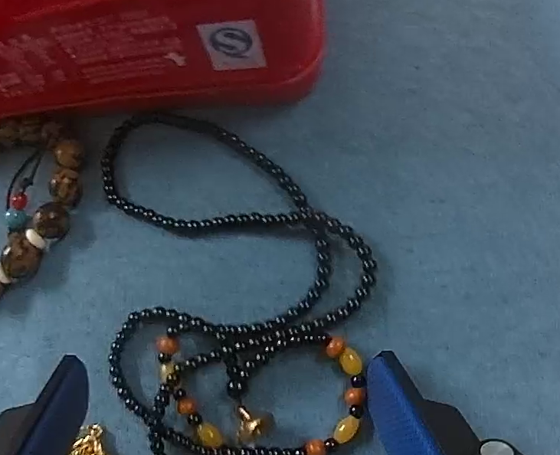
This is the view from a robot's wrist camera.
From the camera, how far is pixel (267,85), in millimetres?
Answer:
136 mm
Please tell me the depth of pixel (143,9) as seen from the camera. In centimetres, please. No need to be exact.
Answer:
11 cm
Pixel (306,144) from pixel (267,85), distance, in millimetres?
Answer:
21 mm
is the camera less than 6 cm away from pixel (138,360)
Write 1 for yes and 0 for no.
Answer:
0
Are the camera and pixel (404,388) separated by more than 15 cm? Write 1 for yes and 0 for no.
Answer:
0
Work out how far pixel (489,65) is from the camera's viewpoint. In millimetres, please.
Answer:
143 mm
